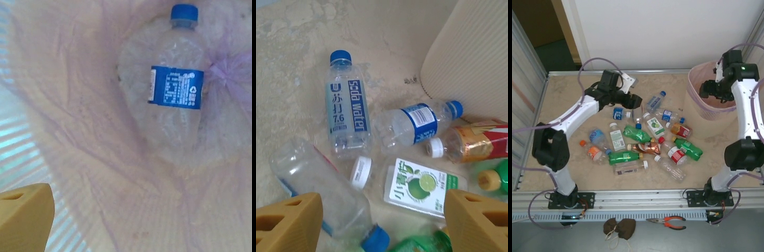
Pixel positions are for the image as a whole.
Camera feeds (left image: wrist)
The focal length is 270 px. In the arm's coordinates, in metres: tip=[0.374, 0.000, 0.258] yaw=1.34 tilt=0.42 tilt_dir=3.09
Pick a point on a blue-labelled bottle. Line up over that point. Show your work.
Blue-labelled bottle: pixel (174, 90)
Where the gripper would land: (172, 117)
Gap right in the picture ≈ 0.002 m
Gap up in the picture ≈ 0.032 m
Picture right, in the arm's axes = (cos(yaw), sin(yaw)) = (cos(1.34), sin(1.34)) = (0.229, 0.973)
Picture up, in the arm's axes = (-sin(yaw), cos(yaw)) = (-0.973, 0.229)
Move = gap right × picture right + gap up × picture up = 0.002 × (0.229, 0.973) + 0.032 × (-0.973, 0.229) = (-0.031, 0.009) m
Target = tip + move = (0.374, 0.000) + (-0.031, 0.009) = (0.343, 0.009) m
Length of the move = √((-0.031)² + 0.009²) = 0.032 m
Lined up before the move (within 0.02 m)? 0.032 ≥ 0.02, so no
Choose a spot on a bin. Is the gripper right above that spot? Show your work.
Bin: pixel (41, 73)
Where the gripper would land: (172, 117)
Gap right in the picture ≈ -0.083 m
Gap up in the picture ≈ 0.046 m
Picture right, in the arm's axes = (cos(yaw), sin(yaw)) = (cos(1.34), sin(1.34)) = (0.229, 0.973)
Picture up, in the arm's axes = (-sin(yaw), cos(yaw)) = (-0.973, 0.229)
Move = gap right × picture right + gap up × picture up = -0.083 × (0.229, 0.973) + 0.046 × (-0.973, 0.229) = (-0.064, -0.070) m
Target = tip + move = (0.374, 0.000) + (-0.064, -0.070) = (0.310, -0.070) m
Length of the move = √((-0.064)² + (-0.070)²) = 0.095 m
Lined up (within 0.02 m)? 0.095 ≥ 0.02, so no
